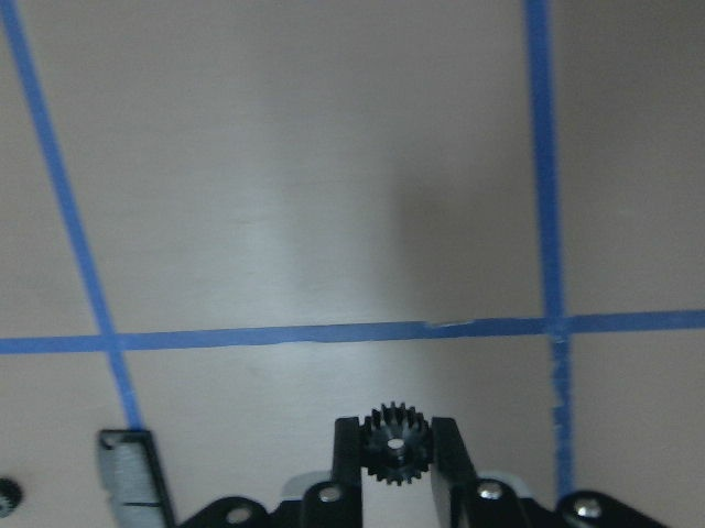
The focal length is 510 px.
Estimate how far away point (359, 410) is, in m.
0.29
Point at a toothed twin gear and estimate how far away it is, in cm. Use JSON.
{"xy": [398, 451], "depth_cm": 15.3}
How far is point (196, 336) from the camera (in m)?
0.29
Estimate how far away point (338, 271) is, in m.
0.27
